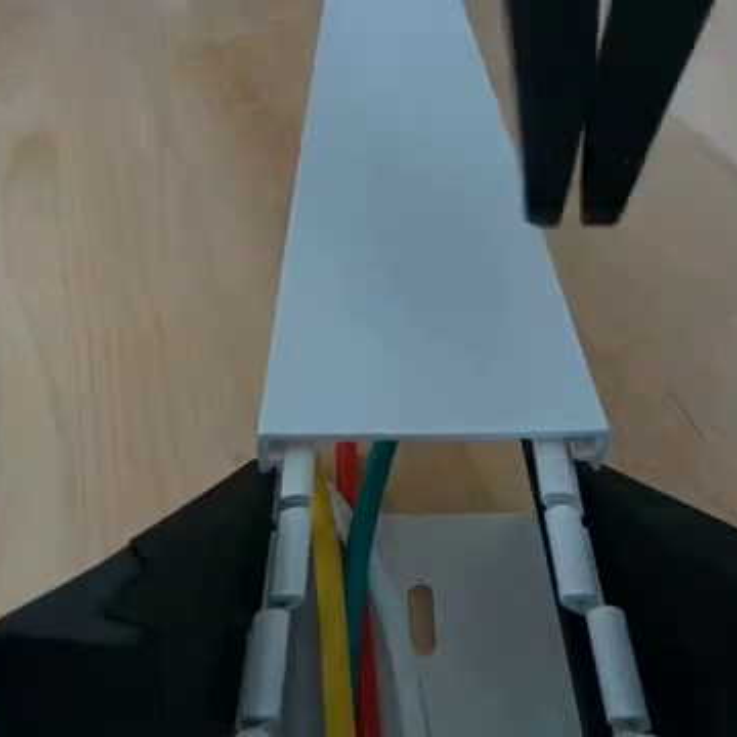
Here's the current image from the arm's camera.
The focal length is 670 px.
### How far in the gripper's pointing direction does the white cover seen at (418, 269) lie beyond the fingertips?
2.4 centimeters.

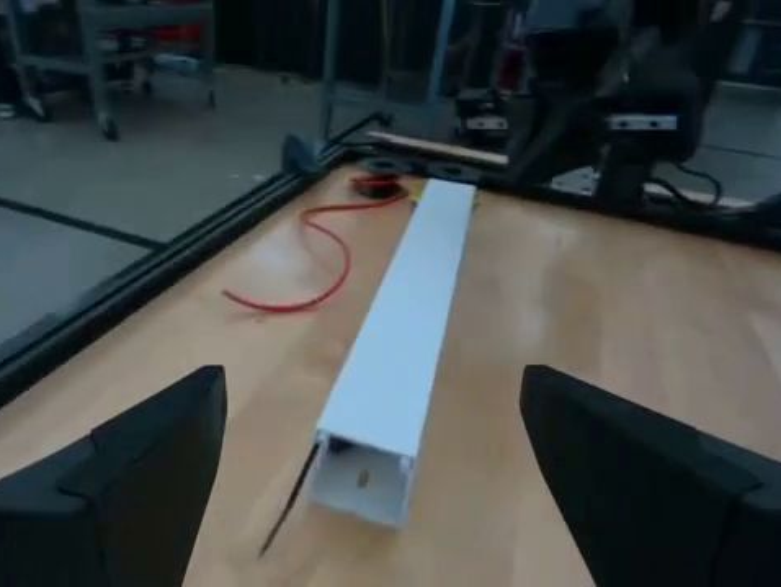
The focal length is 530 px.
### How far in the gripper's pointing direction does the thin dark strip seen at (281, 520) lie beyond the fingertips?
11.9 centimeters.

